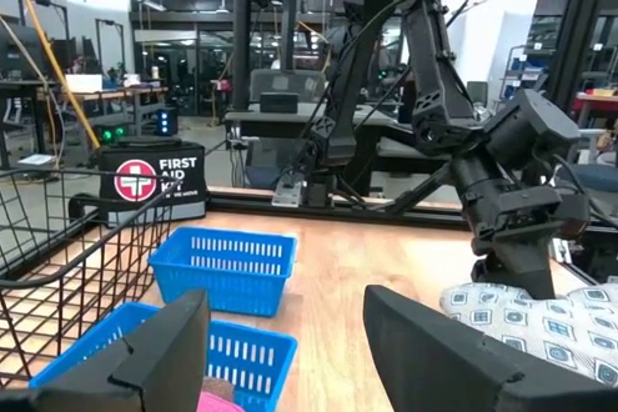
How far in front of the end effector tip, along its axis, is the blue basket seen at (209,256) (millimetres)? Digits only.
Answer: 373
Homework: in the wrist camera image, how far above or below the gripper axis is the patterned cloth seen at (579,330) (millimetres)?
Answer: 134 down
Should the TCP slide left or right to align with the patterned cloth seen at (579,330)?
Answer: right
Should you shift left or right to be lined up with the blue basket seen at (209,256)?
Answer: left
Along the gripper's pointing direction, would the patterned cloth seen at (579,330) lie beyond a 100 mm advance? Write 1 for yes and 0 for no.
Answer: 1
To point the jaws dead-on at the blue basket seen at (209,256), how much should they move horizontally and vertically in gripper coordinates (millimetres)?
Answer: 62 left, 152 down
